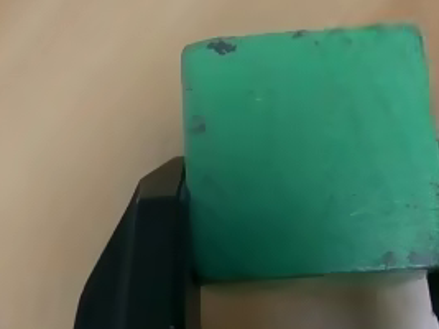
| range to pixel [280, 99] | 0.105 m |
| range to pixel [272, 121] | 0.105 m |
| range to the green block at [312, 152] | 0.103 m |
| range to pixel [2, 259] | 0.181 m |
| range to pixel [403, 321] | 0.163 m |
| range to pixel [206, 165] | 0.104 m |
